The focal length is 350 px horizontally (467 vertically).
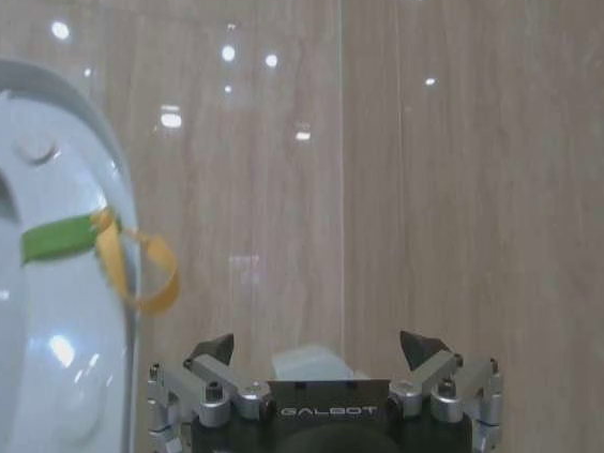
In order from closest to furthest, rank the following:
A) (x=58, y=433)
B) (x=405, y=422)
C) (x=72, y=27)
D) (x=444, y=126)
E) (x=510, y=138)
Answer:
(x=405, y=422) → (x=58, y=433) → (x=510, y=138) → (x=444, y=126) → (x=72, y=27)

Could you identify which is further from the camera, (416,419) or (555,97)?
(555,97)

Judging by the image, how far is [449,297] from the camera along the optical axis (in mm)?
384

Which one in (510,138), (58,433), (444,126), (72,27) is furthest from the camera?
(72,27)

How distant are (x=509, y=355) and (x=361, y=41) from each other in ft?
1.64

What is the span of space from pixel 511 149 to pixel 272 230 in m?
0.45

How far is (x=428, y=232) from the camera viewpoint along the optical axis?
0.43 m

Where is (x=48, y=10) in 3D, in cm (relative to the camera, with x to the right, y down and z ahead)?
(-47.2, -30.3, 66.3)

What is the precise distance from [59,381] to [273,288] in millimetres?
416

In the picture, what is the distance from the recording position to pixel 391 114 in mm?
536

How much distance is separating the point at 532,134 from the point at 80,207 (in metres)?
0.41

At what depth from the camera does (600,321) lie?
219mm

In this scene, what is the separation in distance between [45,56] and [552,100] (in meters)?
0.78

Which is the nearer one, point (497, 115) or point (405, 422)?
point (405, 422)

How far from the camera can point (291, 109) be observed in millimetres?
725

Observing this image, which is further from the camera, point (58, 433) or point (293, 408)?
point (58, 433)

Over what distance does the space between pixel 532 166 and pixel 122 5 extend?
0.73m

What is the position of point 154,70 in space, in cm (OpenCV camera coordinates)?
(-28.5, -22.8, 68.8)

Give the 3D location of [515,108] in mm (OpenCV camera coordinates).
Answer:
(184, -76, 296)

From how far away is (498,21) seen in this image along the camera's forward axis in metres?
0.32

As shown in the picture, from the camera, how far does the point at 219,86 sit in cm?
70.7

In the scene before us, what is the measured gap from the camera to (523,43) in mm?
290

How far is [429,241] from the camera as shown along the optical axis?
43.0cm
